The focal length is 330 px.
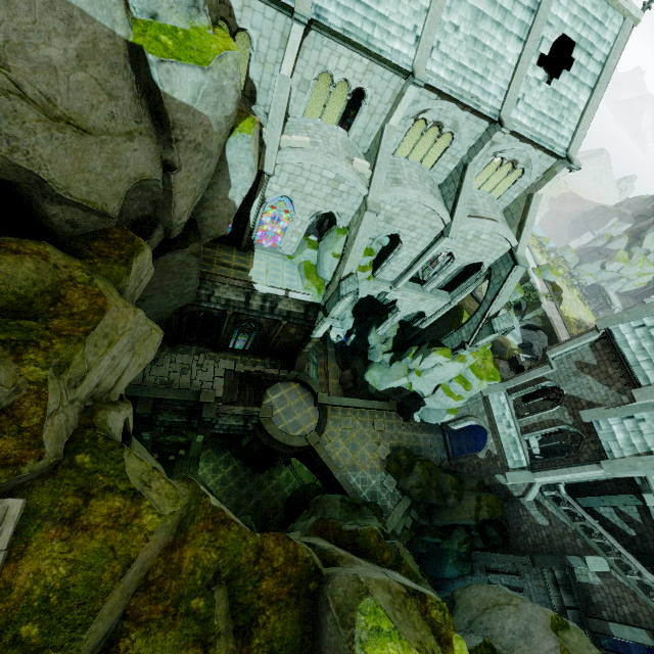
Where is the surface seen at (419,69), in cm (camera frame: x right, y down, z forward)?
(446, -1239, 1577)

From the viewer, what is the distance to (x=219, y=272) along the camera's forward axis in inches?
774

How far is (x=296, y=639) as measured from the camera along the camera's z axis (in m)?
7.77

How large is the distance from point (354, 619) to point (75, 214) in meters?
12.0

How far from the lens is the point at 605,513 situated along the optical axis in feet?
73.6

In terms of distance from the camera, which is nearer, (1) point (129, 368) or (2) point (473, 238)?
(1) point (129, 368)

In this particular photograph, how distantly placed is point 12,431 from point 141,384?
16.7 metres

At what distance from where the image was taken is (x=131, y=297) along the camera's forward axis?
10.5m

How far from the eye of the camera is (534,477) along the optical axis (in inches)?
933

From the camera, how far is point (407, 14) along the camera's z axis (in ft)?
50.3

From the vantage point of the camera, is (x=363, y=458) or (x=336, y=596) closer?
(x=336, y=596)

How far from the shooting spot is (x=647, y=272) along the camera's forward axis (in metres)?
68.8

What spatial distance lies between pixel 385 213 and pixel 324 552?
17.2m

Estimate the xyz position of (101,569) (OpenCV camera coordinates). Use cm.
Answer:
(-444, 479, 645)

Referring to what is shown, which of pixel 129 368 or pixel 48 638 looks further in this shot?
pixel 129 368

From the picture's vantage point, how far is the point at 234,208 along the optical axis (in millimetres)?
14078

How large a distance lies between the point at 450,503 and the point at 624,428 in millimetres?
12859

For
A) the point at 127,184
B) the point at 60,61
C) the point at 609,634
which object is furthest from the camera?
the point at 609,634

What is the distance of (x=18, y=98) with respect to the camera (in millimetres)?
6426

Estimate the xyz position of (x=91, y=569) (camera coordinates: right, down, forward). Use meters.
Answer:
(-4.59, 4.73, 6.38)

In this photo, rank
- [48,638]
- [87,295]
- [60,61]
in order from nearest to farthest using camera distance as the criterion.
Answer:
[48,638], [60,61], [87,295]

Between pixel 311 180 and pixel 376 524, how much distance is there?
818 inches

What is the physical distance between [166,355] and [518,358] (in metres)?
30.1
